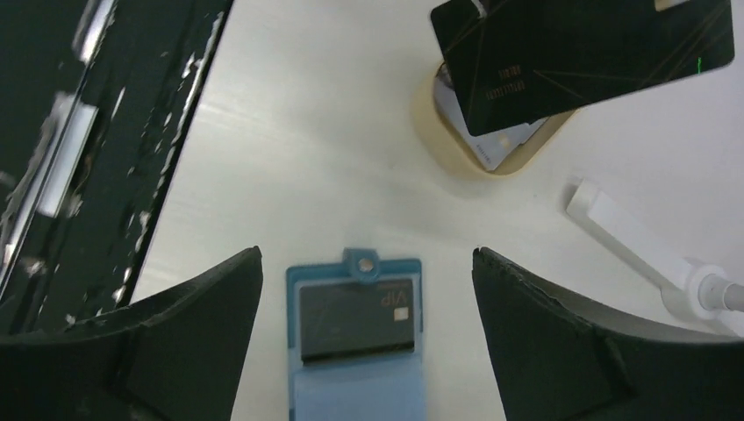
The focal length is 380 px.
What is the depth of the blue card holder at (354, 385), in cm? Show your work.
Real span ≈ 10.0 cm
Edge pixels: (288, 336), (422, 334)
Apparent span = √((422 - 288)² + (336 - 334)²) = 134 px
Distance = focal length · real span / apparent span = 380 · 10.0 / 134 = 28.4 cm
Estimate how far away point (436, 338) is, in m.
0.30
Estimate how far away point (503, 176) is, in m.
0.29
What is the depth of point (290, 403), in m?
0.26
